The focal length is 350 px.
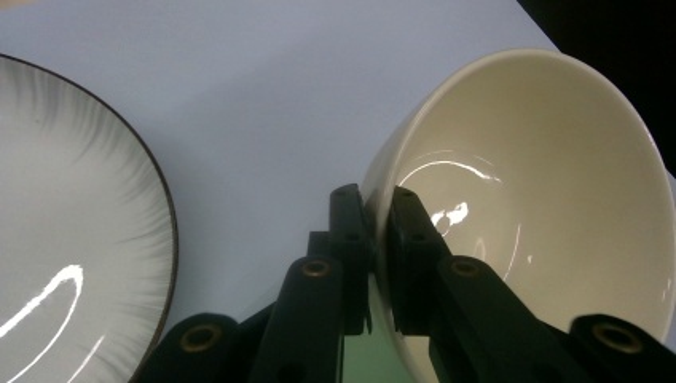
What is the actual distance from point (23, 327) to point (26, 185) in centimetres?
6.1

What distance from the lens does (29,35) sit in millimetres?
181

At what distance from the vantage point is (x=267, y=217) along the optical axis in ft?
0.641

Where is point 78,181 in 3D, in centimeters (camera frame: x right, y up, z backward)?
(-12.2, 0.5, -16.1)

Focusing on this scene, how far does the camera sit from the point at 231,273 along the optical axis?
180 millimetres

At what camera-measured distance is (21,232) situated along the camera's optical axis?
15.1 centimetres

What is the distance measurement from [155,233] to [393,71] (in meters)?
0.197

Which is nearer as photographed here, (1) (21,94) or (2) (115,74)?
(1) (21,94)

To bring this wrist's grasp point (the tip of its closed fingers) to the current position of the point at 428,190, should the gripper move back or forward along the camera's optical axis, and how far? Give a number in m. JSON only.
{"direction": "forward", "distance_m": 0.053}

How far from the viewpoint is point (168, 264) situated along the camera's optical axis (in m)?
0.153

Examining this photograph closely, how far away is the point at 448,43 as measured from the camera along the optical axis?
29.4cm

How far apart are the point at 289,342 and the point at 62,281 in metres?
0.151

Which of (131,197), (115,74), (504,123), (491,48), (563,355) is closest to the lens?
(563,355)

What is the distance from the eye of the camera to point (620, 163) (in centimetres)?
11.7

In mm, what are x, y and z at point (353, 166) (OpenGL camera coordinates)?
(10, 16, -225)

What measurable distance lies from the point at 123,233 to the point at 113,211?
0.039ft

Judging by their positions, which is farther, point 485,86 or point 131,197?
point 131,197

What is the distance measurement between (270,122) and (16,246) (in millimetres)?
135

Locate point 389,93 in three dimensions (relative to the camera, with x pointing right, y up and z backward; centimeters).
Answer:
(3.8, 7.2, -25.4)

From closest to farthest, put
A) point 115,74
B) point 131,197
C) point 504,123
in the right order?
point 504,123
point 131,197
point 115,74

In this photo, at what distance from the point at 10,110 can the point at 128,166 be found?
5.5 cm

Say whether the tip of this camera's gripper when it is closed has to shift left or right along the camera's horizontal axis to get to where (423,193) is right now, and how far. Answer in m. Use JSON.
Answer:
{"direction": "right", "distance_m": 0.031}

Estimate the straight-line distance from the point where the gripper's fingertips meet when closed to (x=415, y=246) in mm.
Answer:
40

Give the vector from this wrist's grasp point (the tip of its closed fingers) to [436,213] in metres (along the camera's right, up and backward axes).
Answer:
(0.038, -0.003, -0.054)

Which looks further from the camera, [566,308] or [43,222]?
[43,222]

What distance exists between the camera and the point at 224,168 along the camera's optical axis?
195mm

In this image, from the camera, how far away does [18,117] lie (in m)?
0.156
